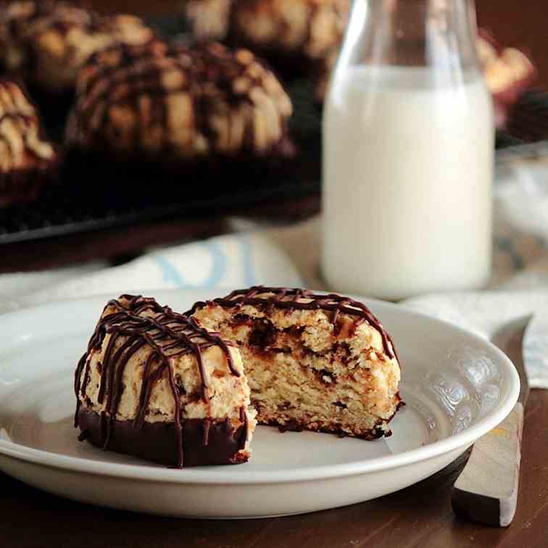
<question>distance from camera to the white milk?</question>
<answer>65.9 cm</answer>
<question>In this image, is the chocolate drizzled pastry in background near <180, 106> over 50 cm away from the camera?</question>
<answer>yes</answer>
<question>Along the viewing direction, how far away is the point at <197, 354>?</question>
<answer>47.6 cm</answer>
